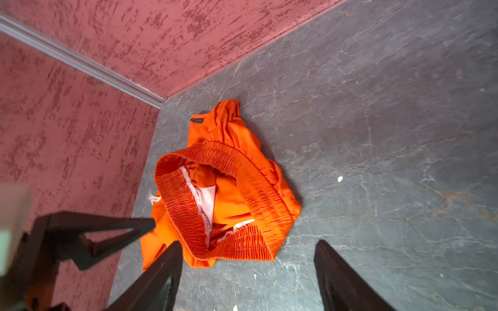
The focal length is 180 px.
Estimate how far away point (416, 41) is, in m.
0.212
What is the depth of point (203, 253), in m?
0.288
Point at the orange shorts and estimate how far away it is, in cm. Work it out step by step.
Location: (229, 193)
Edge pixels: (213, 108), (223, 259)
Size in the image = √((223 − 213)² + (259 − 108)²) = 151 px
Actual size ≈ 25.7 cm
Distance from the camera = focal length × actual size ÷ size in the image = 180 × 25.7 ÷ 151 = 30.6 cm
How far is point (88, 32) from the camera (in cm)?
46.7
